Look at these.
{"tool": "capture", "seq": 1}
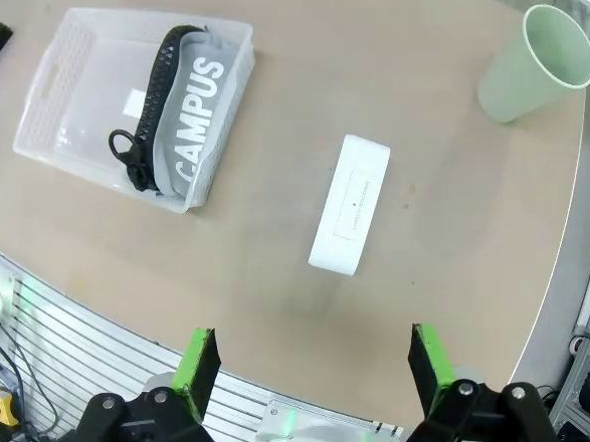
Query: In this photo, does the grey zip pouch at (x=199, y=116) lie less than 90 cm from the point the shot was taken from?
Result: Yes.
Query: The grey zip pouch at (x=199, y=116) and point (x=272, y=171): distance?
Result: About 10.7 cm.
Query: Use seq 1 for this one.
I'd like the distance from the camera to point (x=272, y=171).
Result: About 41.6 cm.
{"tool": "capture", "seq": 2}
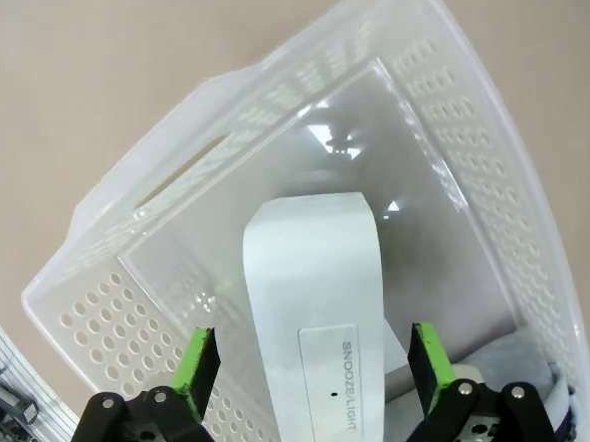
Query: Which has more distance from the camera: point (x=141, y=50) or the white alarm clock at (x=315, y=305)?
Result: Point (x=141, y=50).
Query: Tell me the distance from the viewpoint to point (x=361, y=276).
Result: About 11.9 cm.
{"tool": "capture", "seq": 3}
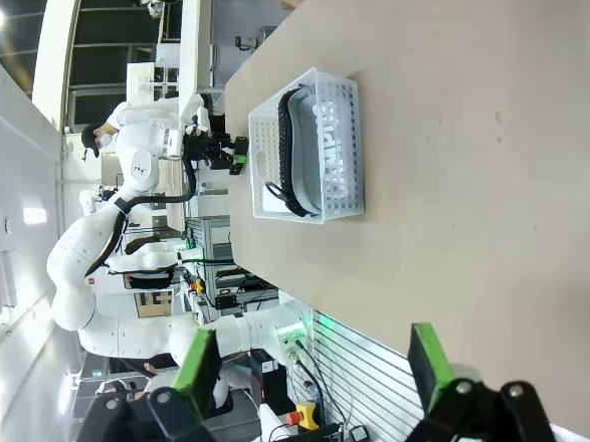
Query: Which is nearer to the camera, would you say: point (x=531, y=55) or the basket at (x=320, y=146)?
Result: Point (x=531, y=55).
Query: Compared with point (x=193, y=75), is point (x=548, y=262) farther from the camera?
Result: No.
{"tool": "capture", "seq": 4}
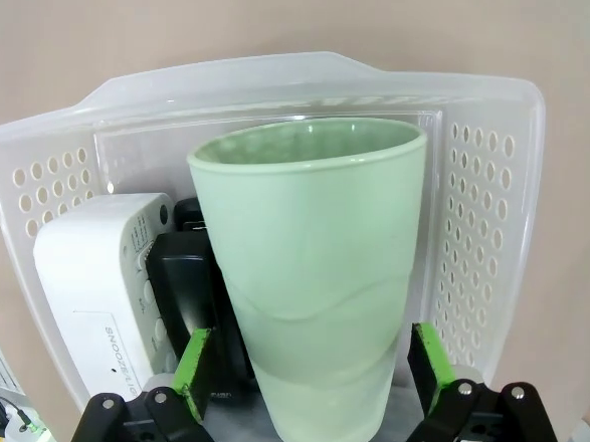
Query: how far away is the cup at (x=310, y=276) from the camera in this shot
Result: About 10.7 cm.
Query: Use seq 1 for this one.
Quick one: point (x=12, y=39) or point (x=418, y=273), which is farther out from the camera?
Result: Point (x=12, y=39).
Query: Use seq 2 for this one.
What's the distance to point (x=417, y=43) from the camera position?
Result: About 11.0 cm.
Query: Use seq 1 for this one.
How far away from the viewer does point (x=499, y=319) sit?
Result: About 38.8 cm.
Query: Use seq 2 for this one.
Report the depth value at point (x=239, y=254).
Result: About 20.0 cm.
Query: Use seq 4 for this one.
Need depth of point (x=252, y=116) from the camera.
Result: About 17.3 cm.
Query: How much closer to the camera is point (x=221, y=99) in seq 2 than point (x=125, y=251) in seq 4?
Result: 2.7 cm.
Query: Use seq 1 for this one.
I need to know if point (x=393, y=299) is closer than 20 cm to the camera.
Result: No.
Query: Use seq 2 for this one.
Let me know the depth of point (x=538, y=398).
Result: About 8.5 cm.
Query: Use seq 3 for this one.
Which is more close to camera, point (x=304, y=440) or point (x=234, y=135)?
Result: Point (x=304, y=440).
